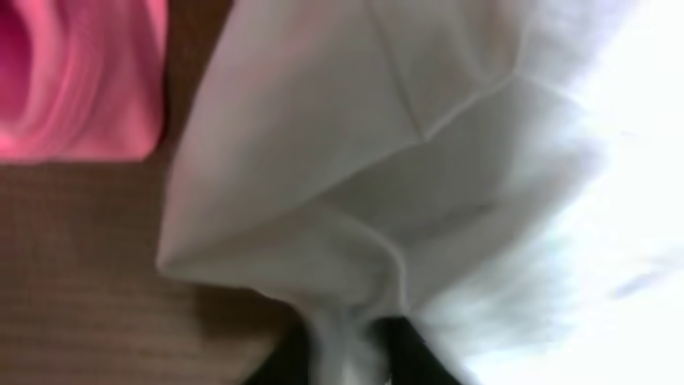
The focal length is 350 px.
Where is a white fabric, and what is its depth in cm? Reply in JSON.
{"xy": [395, 145], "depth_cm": 7.9}
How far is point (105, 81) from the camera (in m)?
0.07
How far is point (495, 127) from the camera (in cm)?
8.0
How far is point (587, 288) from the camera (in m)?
0.09
